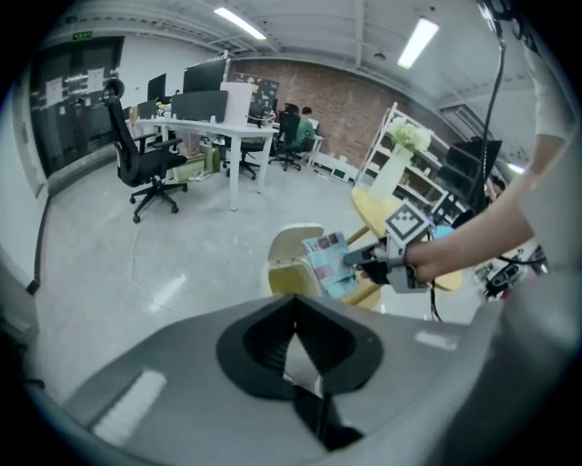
In this image, the spot at pixel (x=210, y=246) is behind the spot at pixel (x=176, y=274) by roughly 23.6 centimetres.
As far as I can tell, the spot at pixel (x=189, y=260) is 80.9 centimetres from the camera.
The camera sees the spot at pixel (x=188, y=225) at a depth of 101.1 centimetres.
A straight line from the spot at pixel (x=168, y=187) to the spot at pixel (x=313, y=116) would be 342.6 centimetres long.
The depth at the spot at pixel (x=168, y=187) is 112.1 centimetres.
When the spot at pixel (x=313, y=116) and the spot at pixel (x=290, y=146) are compared by camera distance, the farther is the spot at pixel (x=313, y=116).
